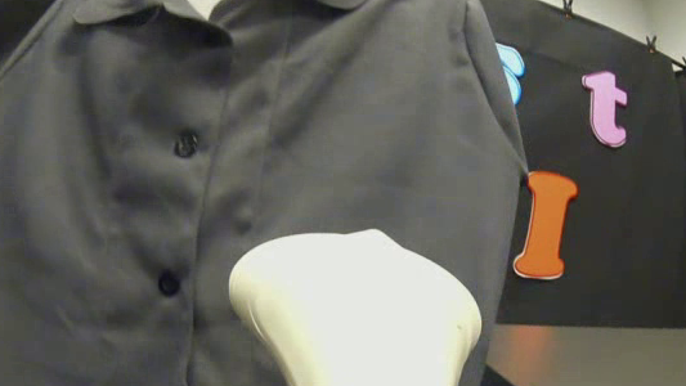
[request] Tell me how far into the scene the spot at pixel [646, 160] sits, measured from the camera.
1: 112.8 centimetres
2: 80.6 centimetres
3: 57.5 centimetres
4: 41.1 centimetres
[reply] 1: 112.8 centimetres
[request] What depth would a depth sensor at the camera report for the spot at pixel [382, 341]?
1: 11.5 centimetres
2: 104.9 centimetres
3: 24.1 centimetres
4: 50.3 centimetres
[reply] 1: 11.5 centimetres
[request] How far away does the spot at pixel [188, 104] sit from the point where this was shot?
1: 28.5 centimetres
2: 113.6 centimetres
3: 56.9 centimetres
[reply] 1: 28.5 centimetres
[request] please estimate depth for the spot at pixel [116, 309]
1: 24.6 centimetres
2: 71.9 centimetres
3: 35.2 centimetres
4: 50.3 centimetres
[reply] 1: 24.6 centimetres
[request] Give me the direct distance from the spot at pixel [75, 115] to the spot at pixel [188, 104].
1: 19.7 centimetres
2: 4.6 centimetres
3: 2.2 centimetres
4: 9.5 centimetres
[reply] 4: 9.5 centimetres
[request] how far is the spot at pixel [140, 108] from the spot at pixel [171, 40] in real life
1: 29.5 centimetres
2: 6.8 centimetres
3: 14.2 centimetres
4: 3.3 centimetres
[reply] 2: 6.8 centimetres
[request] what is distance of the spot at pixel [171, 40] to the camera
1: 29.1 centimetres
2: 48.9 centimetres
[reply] 1: 29.1 centimetres
